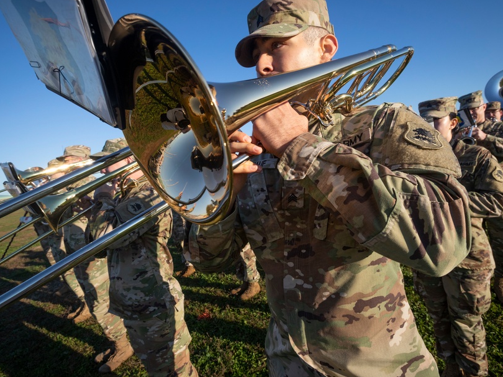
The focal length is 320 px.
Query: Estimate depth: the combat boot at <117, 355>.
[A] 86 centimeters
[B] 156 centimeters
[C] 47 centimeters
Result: B
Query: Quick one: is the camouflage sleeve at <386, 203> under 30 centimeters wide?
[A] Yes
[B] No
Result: A
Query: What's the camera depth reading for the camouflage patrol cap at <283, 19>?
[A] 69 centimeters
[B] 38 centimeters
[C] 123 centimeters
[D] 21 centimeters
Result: A
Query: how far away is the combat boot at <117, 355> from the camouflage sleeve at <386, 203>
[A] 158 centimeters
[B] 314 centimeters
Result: A
